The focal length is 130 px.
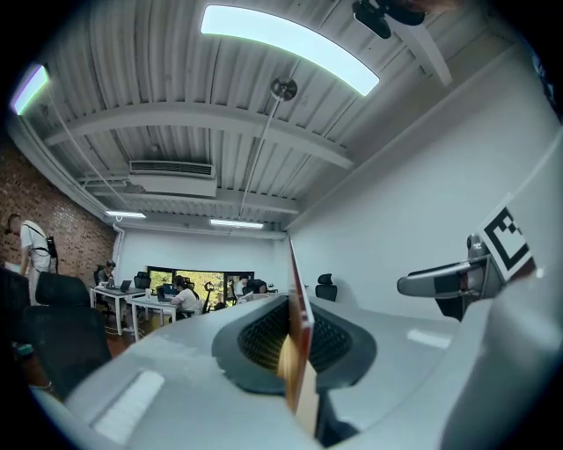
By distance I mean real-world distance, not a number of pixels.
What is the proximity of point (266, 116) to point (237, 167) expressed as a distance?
3.353 feet

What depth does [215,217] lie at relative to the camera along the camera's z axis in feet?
12.195

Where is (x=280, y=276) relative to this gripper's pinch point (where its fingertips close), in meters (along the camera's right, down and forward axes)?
(-0.212, 1.400, 3.854)

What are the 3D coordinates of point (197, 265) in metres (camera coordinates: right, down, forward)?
(-2.633, 1.082, 3.433)

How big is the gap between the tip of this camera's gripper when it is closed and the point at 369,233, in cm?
181.5

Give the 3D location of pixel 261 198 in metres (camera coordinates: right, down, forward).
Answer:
(-0.538, -0.669, 2.789)

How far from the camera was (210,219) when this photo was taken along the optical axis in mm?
2583

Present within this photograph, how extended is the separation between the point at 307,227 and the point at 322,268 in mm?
1003

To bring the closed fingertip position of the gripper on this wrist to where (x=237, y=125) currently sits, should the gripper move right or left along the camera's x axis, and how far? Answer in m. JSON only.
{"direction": "left", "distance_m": 0.507}

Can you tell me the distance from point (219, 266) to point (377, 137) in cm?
459.8

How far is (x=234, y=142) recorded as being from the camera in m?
1.597

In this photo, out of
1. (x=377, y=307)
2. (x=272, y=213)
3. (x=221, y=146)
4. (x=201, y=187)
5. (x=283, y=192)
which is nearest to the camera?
(x=377, y=307)

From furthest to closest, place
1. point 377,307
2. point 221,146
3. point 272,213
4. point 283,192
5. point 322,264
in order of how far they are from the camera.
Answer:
point 272,213, point 283,192, point 322,264, point 221,146, point 377,307

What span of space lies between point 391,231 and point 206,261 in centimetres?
435.7

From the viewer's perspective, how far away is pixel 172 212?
318.1cm

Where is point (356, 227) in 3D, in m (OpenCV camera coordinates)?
(0.996, -0.030, 1.776)

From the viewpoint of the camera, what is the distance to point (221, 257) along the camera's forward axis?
148.60 inches

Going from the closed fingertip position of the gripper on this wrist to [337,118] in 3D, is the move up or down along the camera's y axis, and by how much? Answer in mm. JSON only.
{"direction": "up", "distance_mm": 1409}

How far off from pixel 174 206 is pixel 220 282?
254.8cm

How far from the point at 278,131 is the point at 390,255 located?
6.027 feet

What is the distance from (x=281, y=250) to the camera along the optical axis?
413.1 cm

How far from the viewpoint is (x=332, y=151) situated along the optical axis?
1.507 m

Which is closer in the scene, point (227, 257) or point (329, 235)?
point (329, 235)

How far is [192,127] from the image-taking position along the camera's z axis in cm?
122.9

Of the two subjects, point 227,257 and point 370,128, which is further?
point 227,257

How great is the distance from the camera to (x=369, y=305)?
1.417 m

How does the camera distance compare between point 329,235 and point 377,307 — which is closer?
point 377,307
